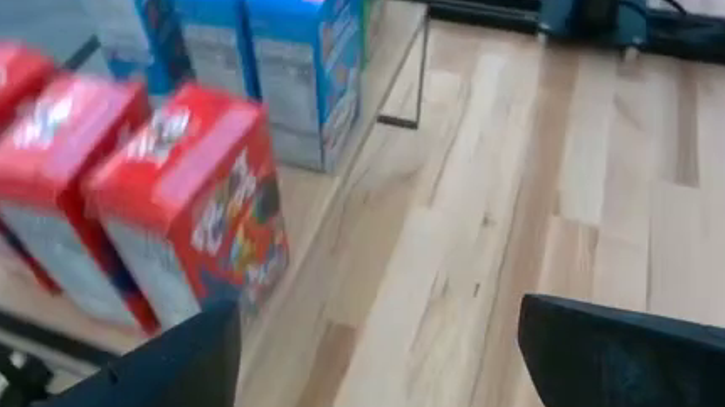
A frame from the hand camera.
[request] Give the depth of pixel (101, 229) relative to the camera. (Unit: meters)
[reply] 0.230 meters
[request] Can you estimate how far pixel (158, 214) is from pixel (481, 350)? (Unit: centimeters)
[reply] 33.1 centimeters
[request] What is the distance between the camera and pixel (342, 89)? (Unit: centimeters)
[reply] 35.7 centimeters
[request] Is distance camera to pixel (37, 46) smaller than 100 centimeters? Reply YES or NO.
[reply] NO
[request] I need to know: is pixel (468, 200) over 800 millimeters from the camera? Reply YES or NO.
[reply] NO
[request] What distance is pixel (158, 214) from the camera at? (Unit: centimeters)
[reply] 19.8 centimeters
